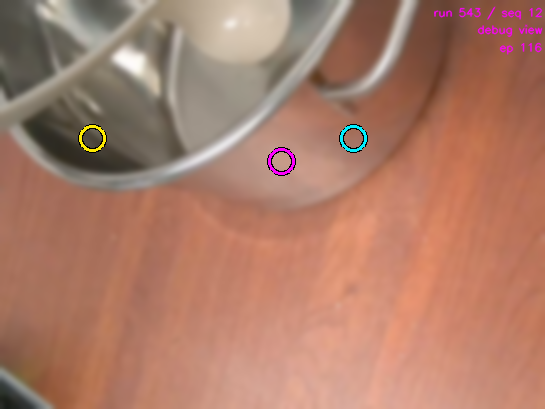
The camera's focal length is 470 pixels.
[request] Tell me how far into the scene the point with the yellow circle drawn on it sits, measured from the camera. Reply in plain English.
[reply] Estimated at 0.323 m.
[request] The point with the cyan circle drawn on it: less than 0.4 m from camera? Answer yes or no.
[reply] yes
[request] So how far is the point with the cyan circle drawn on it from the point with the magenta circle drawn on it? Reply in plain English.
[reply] About 0.046 m apart.
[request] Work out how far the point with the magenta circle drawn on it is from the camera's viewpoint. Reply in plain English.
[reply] Close to 0.256 m.
